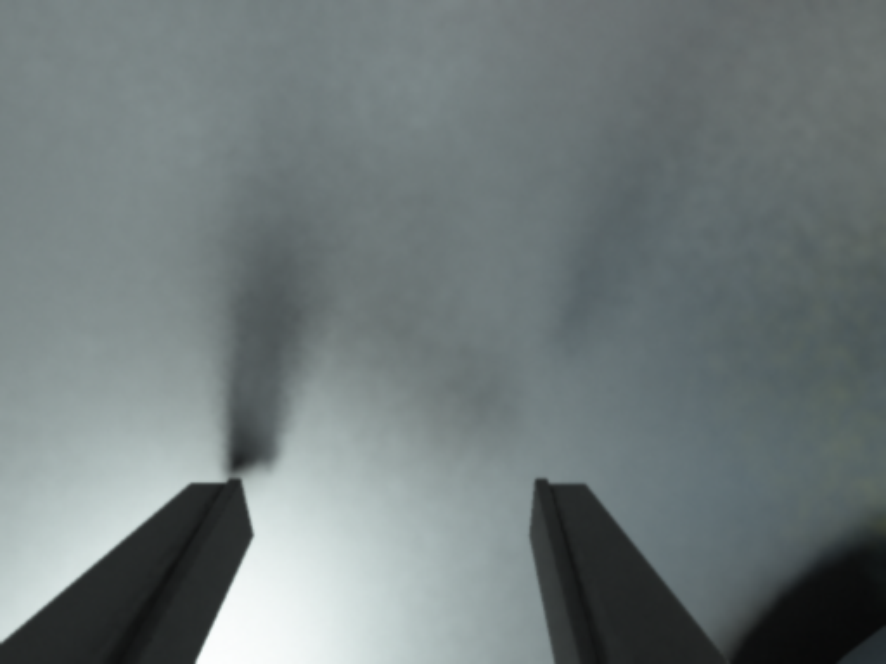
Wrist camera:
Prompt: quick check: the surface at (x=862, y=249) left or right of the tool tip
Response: right

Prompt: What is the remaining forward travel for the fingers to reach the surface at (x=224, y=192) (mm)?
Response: 21

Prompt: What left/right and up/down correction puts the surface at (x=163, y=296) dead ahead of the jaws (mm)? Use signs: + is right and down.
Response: -40, -35

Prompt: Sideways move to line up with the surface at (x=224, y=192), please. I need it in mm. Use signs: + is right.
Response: -29

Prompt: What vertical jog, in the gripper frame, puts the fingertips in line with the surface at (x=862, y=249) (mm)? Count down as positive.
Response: -34

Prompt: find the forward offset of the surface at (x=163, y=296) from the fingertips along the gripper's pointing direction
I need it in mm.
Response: 14

